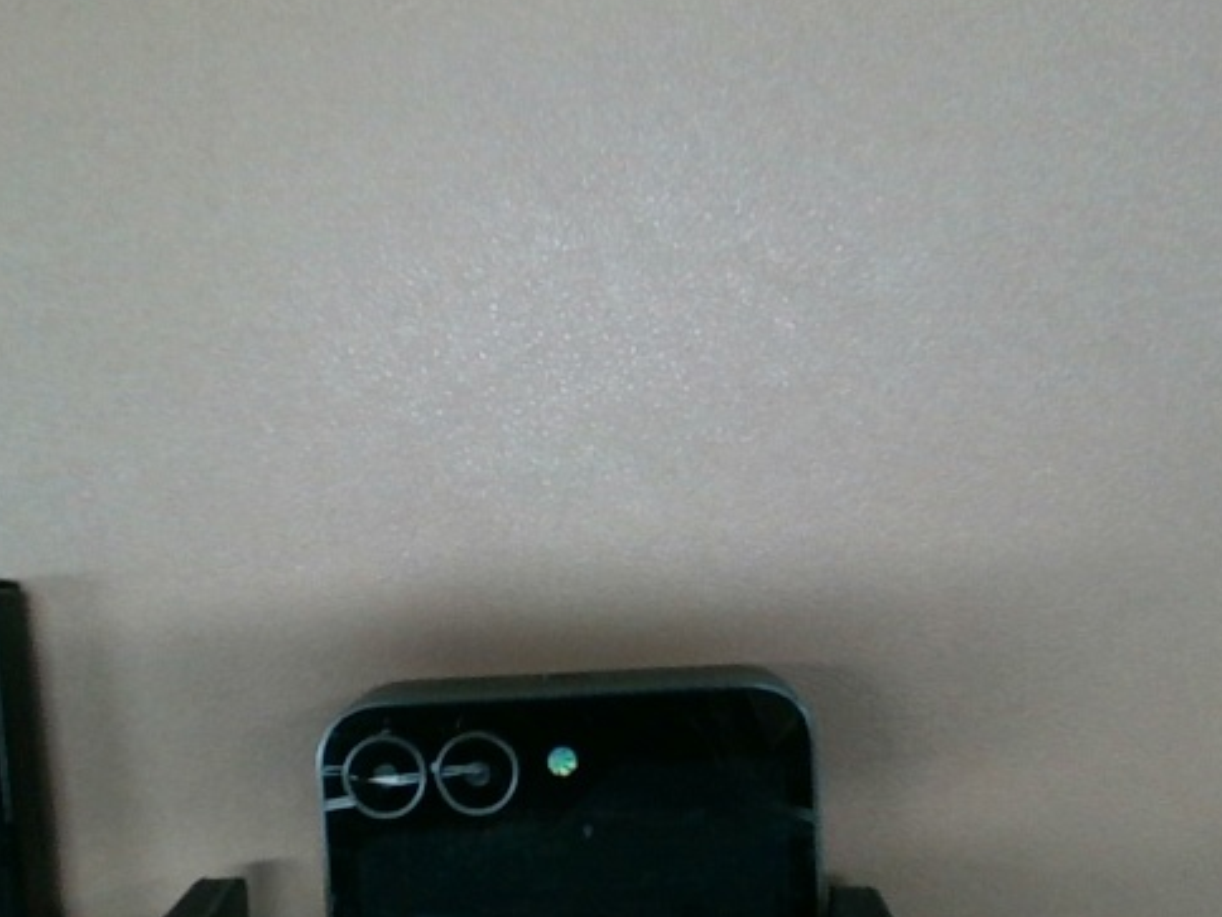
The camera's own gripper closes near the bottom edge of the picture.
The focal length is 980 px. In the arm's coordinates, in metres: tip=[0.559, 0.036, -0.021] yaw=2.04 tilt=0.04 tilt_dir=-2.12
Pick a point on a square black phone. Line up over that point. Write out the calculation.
Square black phone: pixel (569, 915)
Where the gripper would land: (539, 906)
Offset right in the picture ≈ 0.007 m
Offset up in the picture ≈ 0.011 m
Picture right, in the arm's axes = (cos(yaw), sin(yaw)) = (cos(2.04), sin(2.04)) = (-0.452, 0.892)
Picture up, in the arm's axes = (-sin(yaw), cos(yaw)) = (-0.892, -0.452)
Move = offset right * picture right + offset up * picture up = 0.007 * (-0.452, 0.892) + 0.011 * (-0.892, -0.452) = (-0.013, 0.001) m
New position = tip + move = (0.559, 0.036) + (-0.013, 0.001) = (0.546, 0.037) m
Length of the move = sqrt((-0.013)^2 + 0.001^2) = 0.013 m
Lined up before moving (within 0.02 m)? 0.013 < 0.02, so yes
